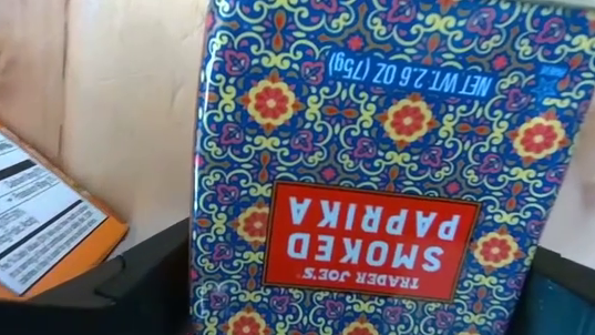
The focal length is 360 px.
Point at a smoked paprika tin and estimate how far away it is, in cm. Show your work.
Pixel: (400, 74)
Endpoints: (195, 154), (565, 171)
Apparent span = sqrt((565 - 195)**2 + (171 - 154)**2) = 370 px
Physical span ~ 6.3 cm
Depth = focal length * physical span / apparent span = 360 * 6.3 / 370 = 6.1 cm
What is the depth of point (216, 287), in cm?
6.7
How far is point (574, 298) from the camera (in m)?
0.06
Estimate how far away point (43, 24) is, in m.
0.09
